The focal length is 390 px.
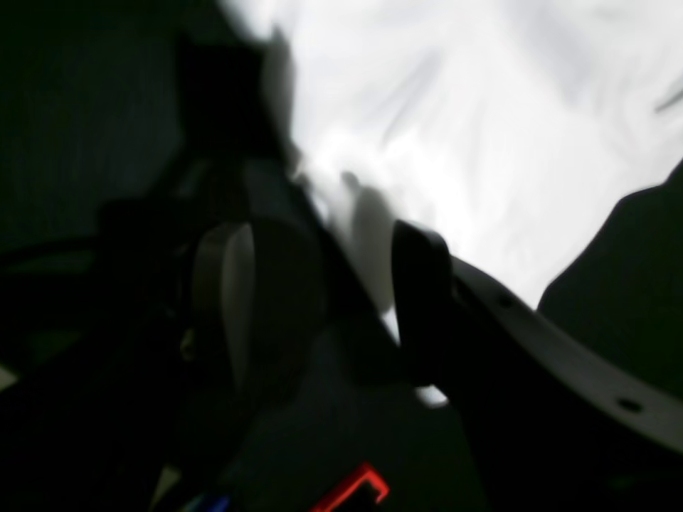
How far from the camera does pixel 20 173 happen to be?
12.1cm

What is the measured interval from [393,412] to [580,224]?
0.165 m

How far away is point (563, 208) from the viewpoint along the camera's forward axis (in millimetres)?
239

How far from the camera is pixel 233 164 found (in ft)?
0.488

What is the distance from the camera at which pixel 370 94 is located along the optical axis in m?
0.161

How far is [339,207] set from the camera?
173 mm

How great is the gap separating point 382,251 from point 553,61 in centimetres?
12.5

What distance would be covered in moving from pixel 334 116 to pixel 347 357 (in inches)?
4.87

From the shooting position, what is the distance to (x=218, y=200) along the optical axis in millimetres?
151

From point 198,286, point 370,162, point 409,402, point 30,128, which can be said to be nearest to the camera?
point 198,286

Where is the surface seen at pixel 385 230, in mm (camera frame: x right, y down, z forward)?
(20, -12, 188)

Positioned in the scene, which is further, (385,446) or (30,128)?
(385,446)

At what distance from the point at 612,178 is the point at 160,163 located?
25.7cm

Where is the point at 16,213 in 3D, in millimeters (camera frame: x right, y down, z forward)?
(-109, -14, 124)

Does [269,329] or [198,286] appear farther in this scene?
[269,329]

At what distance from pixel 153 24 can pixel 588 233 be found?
26.4 cm

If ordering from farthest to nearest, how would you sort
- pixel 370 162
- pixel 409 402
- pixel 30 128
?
1. pixel 409 402
2. pixel 370 162
3. pixel 30 128

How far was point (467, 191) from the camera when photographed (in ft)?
0.662

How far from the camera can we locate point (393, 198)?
0.183m

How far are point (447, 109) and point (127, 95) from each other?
0.131m

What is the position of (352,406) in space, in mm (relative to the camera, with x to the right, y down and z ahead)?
(6, 88, 227)

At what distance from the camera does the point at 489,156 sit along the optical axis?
20.0cm

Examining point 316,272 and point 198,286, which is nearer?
point 198,286
